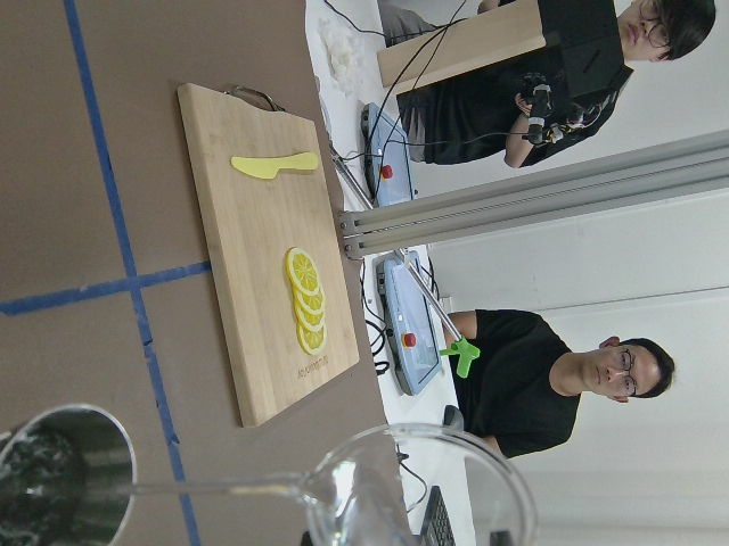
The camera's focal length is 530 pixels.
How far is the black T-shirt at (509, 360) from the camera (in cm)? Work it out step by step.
Physical size ≈ 46.3 cm
Endpoints: (499, 311), (530, 452)
Apparent size = √((530 - 499)² + (452 - 311)²) = 144 px
Depth = focal length × physical size / apparent size = 530 × 46.3 / 144 = 170.4 cm
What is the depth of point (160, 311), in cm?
43.7
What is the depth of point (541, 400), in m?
1.687
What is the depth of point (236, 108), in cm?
54.8
